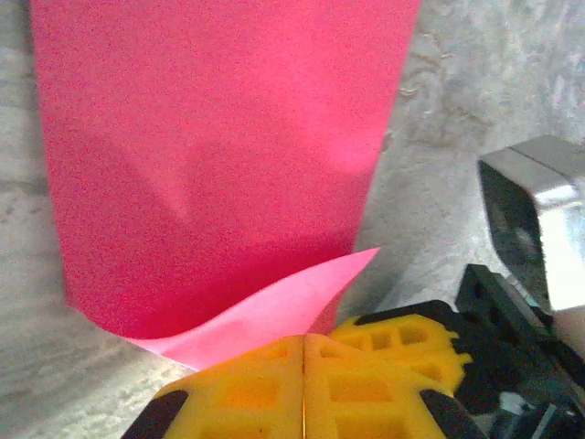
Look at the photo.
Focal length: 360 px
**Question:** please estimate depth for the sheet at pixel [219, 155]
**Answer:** Around 83 mm.

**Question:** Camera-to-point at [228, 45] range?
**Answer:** 75 mm from the camera.

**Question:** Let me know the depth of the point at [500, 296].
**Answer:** Around 140 mm.

